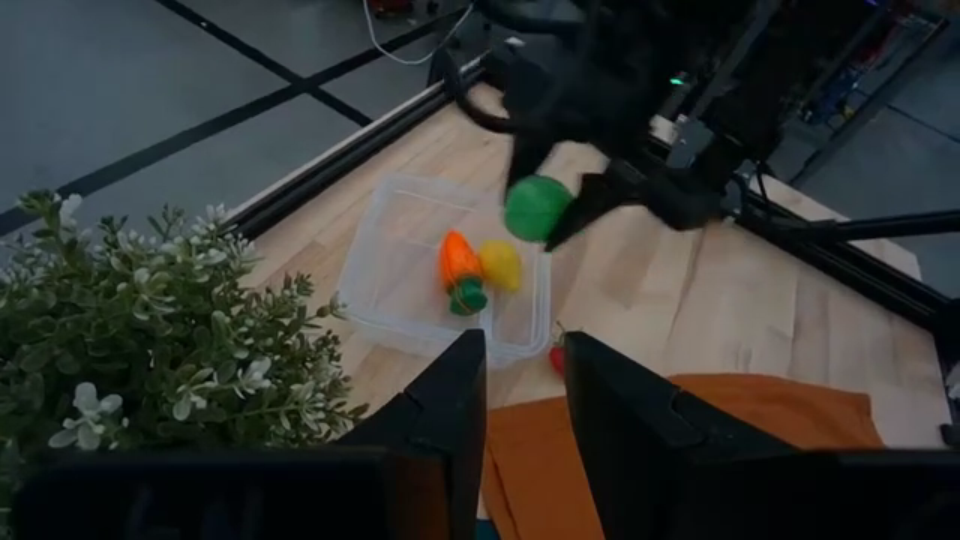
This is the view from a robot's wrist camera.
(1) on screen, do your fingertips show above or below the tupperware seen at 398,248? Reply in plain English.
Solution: In the image, the fingertips are below the tupperware seen at 398,248.
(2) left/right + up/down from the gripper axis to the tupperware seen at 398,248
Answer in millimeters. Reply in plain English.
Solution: Shift 97 millimetres to the left and 87 millimetres down.
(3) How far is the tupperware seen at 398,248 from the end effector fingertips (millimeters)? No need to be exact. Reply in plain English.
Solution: That's about 397 millimetres.
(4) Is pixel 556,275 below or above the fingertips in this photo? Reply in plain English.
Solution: Pixel 556,275 appears above the fingertips in the photo.
